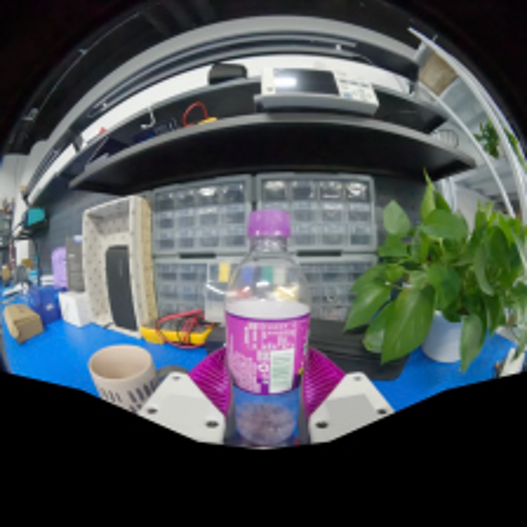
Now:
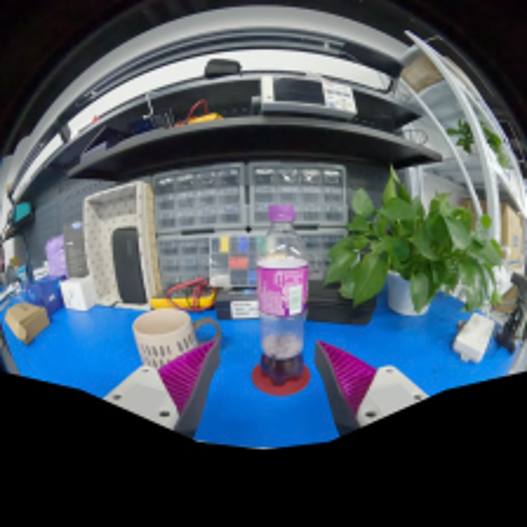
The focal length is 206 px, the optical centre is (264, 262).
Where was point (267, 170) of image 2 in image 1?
[277, 183]
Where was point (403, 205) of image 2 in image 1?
[449, 219]
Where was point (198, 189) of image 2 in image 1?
[199, 206]
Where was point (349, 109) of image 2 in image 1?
[369, 100]
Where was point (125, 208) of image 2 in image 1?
[124, 224]
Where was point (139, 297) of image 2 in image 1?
[131, 323]
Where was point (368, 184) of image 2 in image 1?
[399, 201]
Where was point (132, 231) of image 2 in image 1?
[124, 250]
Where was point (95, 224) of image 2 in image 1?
[94, 239]
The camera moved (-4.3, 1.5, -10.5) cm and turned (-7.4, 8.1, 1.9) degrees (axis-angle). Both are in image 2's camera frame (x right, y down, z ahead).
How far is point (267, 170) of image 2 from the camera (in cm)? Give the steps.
Same point in image 1: (277, 183)
Lens distortion: too large to triangulate
Depth by eye ≈ 51.0 cm
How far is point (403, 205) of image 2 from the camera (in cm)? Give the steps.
Same point in image 1: (449, 219)
Lens distortion: too large to triangulate
Depth by eye ≈ 31.2 cm
